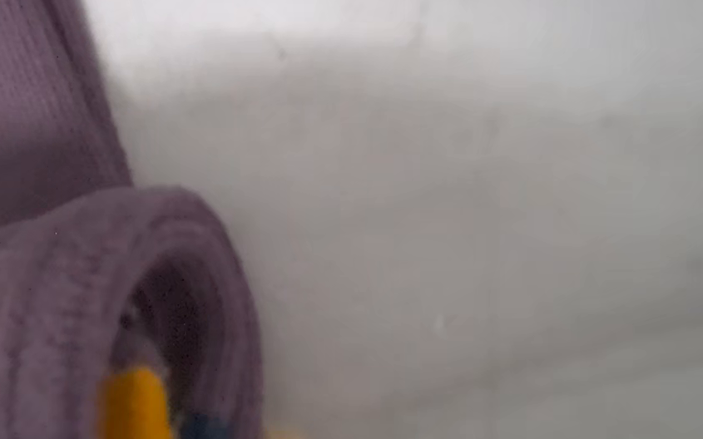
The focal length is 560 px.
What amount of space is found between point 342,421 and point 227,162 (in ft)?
0.14

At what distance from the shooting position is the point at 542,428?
86 millimetres

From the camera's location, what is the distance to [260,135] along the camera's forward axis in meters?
0.09

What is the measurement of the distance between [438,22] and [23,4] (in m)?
0.07

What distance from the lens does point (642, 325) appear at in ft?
0.27

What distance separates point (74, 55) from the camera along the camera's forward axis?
86mm

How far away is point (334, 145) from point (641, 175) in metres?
0.04

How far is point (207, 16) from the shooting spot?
0.08m

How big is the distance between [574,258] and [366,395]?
32 millimetres

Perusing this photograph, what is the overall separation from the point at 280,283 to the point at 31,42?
0.06 m

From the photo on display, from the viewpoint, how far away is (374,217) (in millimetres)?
85

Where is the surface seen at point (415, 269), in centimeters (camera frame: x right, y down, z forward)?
(0.8, 0.7, 8.5)

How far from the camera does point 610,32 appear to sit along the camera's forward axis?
79 mm

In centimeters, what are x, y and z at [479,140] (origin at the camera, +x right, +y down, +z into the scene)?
(1.5, -1.0, 8.2)

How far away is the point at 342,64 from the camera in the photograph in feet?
0.27

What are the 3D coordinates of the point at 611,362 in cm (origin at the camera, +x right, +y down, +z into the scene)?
(3.0, 1.7, 8.4)

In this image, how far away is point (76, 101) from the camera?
0.09 m

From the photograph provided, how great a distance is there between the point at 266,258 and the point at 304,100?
0.91 inches
